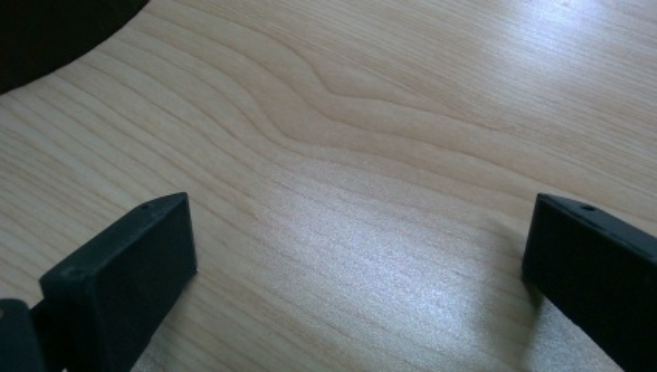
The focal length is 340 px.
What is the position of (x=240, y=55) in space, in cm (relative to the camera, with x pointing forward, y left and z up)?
(13.3, 3.4, 5.2)

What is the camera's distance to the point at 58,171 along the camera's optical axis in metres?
0.111

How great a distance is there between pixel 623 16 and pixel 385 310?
6.37 inches

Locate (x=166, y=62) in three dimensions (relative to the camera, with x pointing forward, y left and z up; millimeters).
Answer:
(132, 63, 48)

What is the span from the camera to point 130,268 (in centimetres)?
6.1

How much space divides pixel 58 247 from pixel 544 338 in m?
0.140

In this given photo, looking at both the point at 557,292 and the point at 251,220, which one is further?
the point at 251,220

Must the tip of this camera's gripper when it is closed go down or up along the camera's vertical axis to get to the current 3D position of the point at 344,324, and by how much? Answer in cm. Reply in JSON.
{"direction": "down", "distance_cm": 3.1}

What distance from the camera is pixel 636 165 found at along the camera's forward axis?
0.366 ft

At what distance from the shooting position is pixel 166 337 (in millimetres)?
89

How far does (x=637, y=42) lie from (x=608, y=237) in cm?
12.3

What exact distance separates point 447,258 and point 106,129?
4.78 inches

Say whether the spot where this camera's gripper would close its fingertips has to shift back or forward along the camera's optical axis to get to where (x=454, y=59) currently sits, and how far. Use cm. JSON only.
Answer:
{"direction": "forward", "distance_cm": 2.0}

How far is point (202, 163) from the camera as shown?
112 mm

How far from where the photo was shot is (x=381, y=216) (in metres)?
0.103

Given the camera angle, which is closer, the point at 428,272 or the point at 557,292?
the point at 557,292

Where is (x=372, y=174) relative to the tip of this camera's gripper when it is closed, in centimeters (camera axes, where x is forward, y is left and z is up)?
(-0.2, -0.6, 1.0)

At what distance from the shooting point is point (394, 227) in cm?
10.2

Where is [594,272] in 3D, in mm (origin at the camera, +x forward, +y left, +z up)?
(66, -53, -17)

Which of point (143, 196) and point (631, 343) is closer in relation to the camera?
point (631, 343)

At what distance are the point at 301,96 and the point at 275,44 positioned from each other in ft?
0.098

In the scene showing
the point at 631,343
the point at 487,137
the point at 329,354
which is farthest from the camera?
the point at 487,137

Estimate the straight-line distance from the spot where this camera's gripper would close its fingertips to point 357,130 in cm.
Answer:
2.6

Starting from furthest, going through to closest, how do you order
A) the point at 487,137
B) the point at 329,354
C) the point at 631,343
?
the point at 487,137 > the point at 329,354 > the point at 631,343

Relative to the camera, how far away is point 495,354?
8.7 cm

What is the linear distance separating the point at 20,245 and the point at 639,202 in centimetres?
19.0

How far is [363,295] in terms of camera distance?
0.093m
